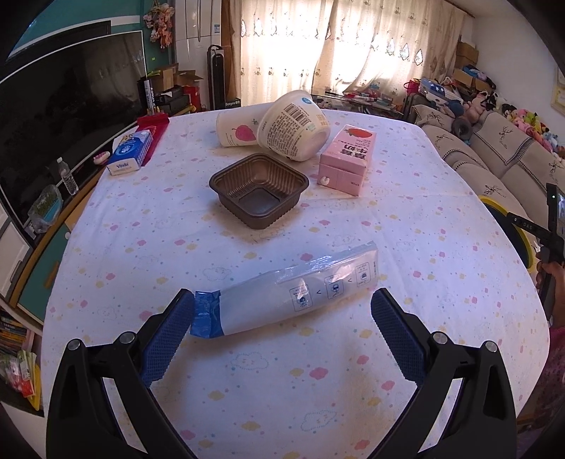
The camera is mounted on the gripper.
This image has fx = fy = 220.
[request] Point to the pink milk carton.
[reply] (x=348, y=160)
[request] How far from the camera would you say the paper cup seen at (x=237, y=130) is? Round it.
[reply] 25 cm.
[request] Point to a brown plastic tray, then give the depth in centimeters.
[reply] (x=259, y=190), 21 cm
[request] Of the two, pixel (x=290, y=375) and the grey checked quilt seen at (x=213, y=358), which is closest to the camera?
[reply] This image doesn't seem to have a grey checked quilt in it.
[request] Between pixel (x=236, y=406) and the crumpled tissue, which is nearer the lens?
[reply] I can't see the crumpled tissue here.
